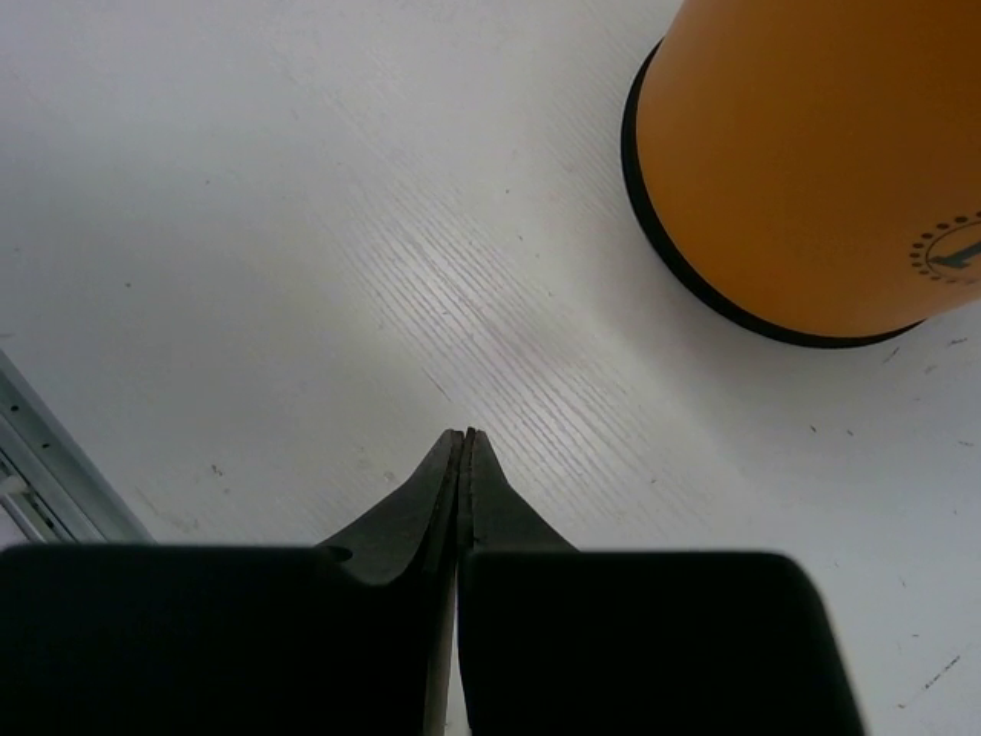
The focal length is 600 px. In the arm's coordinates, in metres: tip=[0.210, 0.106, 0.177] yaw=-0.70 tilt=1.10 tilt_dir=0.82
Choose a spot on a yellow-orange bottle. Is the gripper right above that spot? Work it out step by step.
Yellow-orange bottle: pixel (802, 134)
Where the gripper would land: (447, 475)
Error right in the image ≈ 0.126 m
Error up in the image ≈ 0.121 m
Image right, in the arm's axes = (cos(yaw), sin(yaw)) = (cos(-0.70), sin(-0.70)) = (0.765, -0.644)
Image up, in the arm's axes = (-sin(yaw), cos(yaw)) = (0.644, 0.765)
Move = error right × image right + error up × image up = 0.126 × (0.765, -0.644) + 0.121 × (0.644, 0.765) = (0.174, 0.011) m
New position = tip + move = (0.210, 0.106) + (0.174, 0.011) = (0.384, 0.117) m
Length of the move = √(0.174² + 0.011²) = 0.174 m
Lined up (within 0.02 m)? 0.174 ≥ 0.02, so no
